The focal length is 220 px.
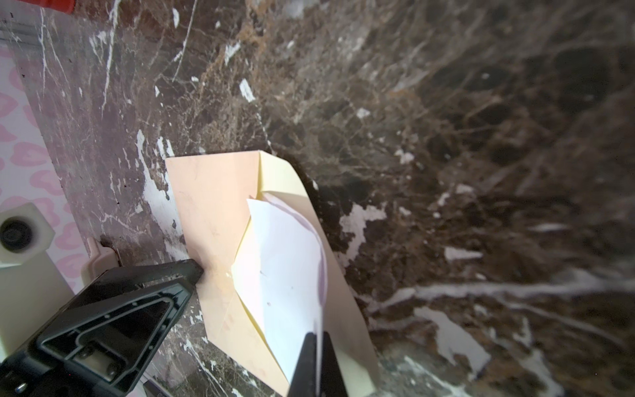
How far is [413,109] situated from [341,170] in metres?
0.03

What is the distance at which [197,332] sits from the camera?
22.6 cm

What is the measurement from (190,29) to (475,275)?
0.564 feet

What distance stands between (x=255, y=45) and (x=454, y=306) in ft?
0.42

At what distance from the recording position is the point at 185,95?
0.14 meters

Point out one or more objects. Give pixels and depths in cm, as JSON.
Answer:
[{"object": "letter", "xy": [285, 275], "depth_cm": 12.0}]

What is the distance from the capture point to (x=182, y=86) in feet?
0.46

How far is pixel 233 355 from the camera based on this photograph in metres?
0.19

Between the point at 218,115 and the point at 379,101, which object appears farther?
the point at 218,115

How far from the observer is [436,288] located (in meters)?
0.08

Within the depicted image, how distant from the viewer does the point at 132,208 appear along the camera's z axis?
24.9 cm

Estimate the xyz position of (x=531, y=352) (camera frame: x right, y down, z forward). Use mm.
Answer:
(67, 44, 69)

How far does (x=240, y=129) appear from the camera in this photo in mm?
119

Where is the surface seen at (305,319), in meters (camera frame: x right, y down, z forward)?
(-0.006, 0.059, 0.116)

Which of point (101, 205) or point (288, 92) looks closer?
point (288, 92)

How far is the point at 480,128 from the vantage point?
6.3cm

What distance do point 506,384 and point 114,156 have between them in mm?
345
